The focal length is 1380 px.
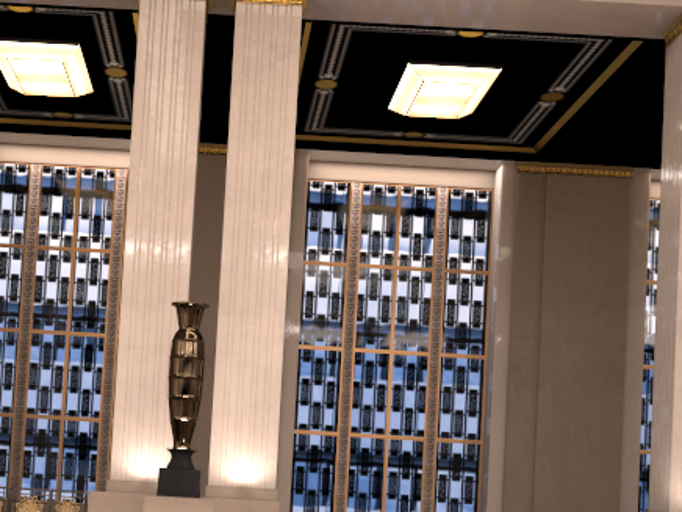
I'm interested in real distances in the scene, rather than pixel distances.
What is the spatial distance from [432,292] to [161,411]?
28.4 ft

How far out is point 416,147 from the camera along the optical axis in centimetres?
2155

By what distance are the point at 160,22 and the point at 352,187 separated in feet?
25.7

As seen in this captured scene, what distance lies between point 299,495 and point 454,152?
5.78m

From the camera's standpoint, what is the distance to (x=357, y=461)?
21511mm

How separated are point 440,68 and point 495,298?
16.6ft

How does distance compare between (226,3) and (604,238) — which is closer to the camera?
(226,3)

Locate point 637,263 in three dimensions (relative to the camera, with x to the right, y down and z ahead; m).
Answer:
(4.53, 0.15, 21.85)

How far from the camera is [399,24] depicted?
626 inches

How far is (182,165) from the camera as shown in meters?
14.5

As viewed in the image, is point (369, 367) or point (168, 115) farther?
point (369, 367)

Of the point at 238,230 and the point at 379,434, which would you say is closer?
the point at 238,230

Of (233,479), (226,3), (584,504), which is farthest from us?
(584,504)

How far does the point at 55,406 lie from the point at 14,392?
677 mm

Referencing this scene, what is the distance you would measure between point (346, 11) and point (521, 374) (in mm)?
7808

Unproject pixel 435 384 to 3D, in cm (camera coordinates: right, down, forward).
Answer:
(148, 202, 2181)

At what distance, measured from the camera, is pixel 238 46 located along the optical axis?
1481 cm

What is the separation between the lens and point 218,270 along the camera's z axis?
21.1 m

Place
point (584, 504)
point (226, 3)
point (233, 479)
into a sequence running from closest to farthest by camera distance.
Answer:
point (233, 479) < point (226, 3) < point (584, 504)

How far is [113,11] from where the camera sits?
15760 mm

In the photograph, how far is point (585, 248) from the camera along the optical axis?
21.7m

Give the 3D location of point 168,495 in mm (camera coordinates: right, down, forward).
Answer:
(-1588, 2203, 12514)

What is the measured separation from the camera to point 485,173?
2243cm
